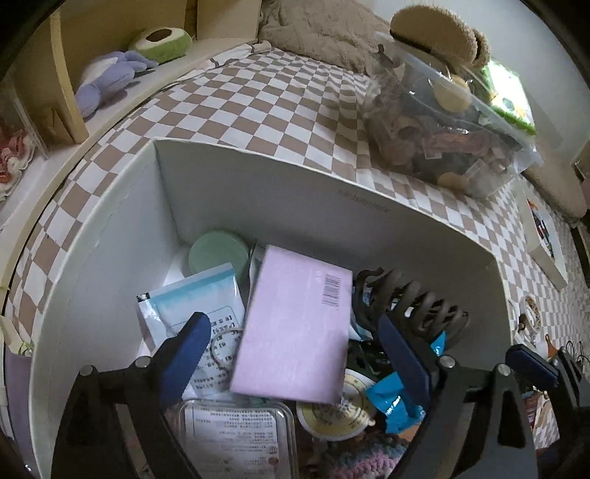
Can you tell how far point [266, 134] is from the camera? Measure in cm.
About 29.9 centimeters.

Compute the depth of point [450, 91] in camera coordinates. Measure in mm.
About 184 millimeters.

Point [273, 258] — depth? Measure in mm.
About 148 millimeters.

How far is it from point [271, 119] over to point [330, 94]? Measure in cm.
About 20.6 centimeters.

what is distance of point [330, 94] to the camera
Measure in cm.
About 41.2 centimeters.

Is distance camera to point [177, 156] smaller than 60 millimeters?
Nope.

